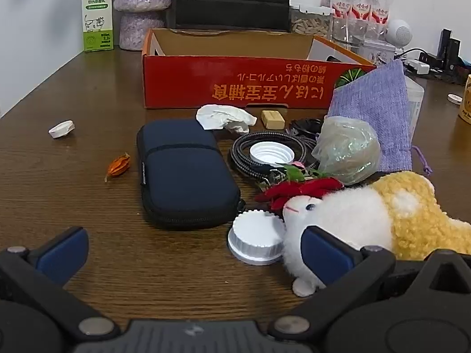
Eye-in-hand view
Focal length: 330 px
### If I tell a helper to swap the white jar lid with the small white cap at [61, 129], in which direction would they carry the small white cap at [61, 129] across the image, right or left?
right

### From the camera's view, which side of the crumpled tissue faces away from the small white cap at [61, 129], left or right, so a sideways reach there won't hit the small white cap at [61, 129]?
right

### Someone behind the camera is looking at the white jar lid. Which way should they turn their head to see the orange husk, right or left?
left

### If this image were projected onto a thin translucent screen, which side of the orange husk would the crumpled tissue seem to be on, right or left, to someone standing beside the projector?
right

